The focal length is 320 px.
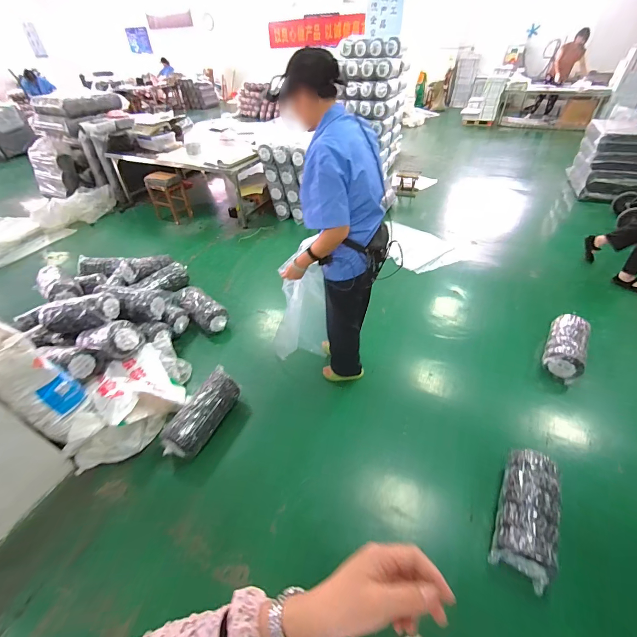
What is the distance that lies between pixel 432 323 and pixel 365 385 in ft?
3.044

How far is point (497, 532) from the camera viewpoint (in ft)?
4.422

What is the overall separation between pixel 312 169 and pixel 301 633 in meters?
1.183

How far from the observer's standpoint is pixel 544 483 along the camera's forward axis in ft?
4.585

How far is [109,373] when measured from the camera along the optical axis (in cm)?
181.4

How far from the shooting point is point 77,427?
5.152 feet

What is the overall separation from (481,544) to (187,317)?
2.242 meters

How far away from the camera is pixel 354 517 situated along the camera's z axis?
4.922 ft

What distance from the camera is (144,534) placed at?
139.2 cm

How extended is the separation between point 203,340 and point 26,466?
109.1 centimetres

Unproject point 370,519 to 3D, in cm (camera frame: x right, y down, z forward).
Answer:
(24.5, 94.4, 148.0)

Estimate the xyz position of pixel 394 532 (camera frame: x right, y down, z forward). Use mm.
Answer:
(345, 970, 1435)

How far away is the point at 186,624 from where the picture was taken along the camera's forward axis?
1.140 feet

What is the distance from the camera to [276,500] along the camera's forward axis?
1.613 metres

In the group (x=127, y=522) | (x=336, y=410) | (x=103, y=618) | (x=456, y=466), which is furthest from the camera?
(x=336, y=410)

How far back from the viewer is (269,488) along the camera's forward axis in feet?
5.450

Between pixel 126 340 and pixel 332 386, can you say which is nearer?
pixel 126 340

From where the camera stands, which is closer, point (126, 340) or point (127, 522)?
point (127, 522)

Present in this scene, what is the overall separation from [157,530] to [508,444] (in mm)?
1837

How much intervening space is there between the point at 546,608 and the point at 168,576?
1.653m

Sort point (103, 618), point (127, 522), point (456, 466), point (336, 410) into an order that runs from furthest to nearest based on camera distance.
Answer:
point (336, 410) > point (456, 466) > point (127, 522) > point (103, 618)

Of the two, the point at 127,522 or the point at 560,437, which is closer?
the point at 127,522

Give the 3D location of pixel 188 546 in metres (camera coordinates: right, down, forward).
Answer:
(-0.569, 1.003, 1.387)
